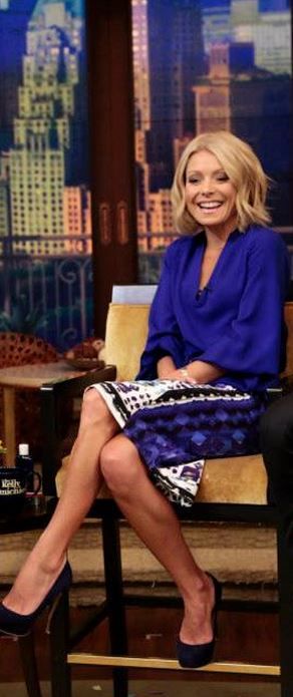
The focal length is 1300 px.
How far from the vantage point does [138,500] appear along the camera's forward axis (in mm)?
2637

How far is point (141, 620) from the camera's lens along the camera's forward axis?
3.73 m

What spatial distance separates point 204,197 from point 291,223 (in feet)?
12.1

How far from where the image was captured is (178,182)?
304 centimetres

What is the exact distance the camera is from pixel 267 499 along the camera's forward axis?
2715 millimetres

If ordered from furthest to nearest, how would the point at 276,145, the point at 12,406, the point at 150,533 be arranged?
the point at 276,145 → the point at 12,406 → the point at 150,533

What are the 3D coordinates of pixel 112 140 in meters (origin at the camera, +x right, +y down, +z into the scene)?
(-0.17, -1.06, 6.64)

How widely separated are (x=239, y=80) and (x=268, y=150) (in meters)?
0.40

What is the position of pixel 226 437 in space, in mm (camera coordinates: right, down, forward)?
(170, 190, 2771)

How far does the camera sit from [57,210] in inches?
267

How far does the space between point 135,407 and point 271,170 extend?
406 cm

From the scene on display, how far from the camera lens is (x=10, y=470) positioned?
9.49ft

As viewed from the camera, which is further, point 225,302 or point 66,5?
point 66,5

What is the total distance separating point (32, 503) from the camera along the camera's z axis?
9.68ft

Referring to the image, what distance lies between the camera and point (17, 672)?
3.32 meters

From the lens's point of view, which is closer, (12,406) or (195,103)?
(12,406)

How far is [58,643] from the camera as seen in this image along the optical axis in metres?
2.81

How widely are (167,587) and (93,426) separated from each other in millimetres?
1466

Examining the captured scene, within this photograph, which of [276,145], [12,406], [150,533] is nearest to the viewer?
[150,533]

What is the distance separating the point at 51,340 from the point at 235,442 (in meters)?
4.05

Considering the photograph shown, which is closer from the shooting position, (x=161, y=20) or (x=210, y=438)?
(x=210, y=438)

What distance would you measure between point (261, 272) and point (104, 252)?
3.82m

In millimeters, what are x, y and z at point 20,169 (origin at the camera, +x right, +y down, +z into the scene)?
(-654, -928, 6770)
